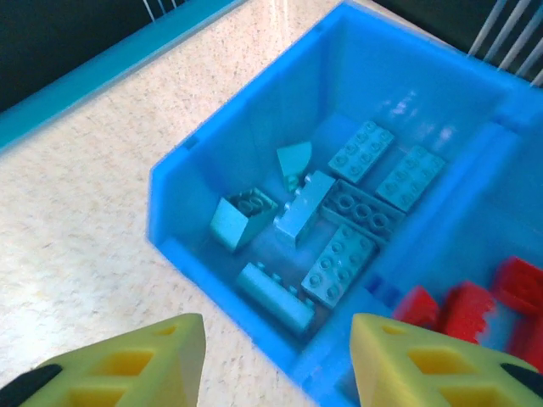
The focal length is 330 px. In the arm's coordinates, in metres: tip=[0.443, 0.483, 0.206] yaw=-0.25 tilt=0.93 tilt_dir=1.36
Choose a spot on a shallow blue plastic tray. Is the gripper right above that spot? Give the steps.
Shallow blue plastic tray: at (359, 68)
Spot straight below the gripper: (288, 355)
Gap right in the image: about 0.068 m
Gap up in the image: about 0.223 m
Image right, in the arm's axes = (cos(yaw), sin(yaw)) = (cos(-0.25), sin(-0.25)) = (0.969, -0.247)
Image up, in the arm's axes = (-sin(yaw), cos(yaw)) = (0.247, 0.969)
Move = gap right * image right + gap up * image up = 0.068 * (0.969, -0.247) + 0.223 * (0.247, 0.969) = (0.121, 0.199) m
New position = tip + move = (0.443, 0.483) + (0.121, 0.199) = (0.564, 0.682) m
Length of the move = sqrt(0.121^2 + 0.199^2) = 0.233 m
Lined up (within 0.02 m)? 0.233 >= 0.02, so no
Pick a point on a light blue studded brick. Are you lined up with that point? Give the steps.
Light blue studded brick: at (404, 186)
Spot straight below the gripper: (288, 355)
Gap right in the image: about 0.104 m
Gap up in the image: about 0.136 m
Image right, in the arm's axes = (cos(yaw), sin(yaw)) = (cos(-0.25), sin(-0.25)) = (0.969, -0.247)
Image up, in the arm's axes = (-sin(yaw), cos(yaw)) = (0.247, 0.969)
Move = gap right * image right + gap up * image up = 0.104 * (0.969, -0.247) + 0.136 * (0.247, 0.969) = (0.134, 0.106) m
New position = tip + move = (0.443, 0.483) + (0.134, 0.106) = (0.577, 0.589) m
Length of the move = sqrt(0.134^2 + 0.106^2) = 0.171 m
Lined up (within 0.02 m)? 0.171 >= 0.02, so no
